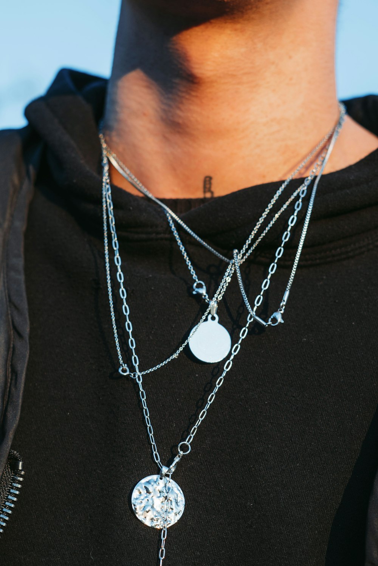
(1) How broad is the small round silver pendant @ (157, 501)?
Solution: 1.1 in
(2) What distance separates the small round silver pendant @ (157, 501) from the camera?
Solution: 16.8 in
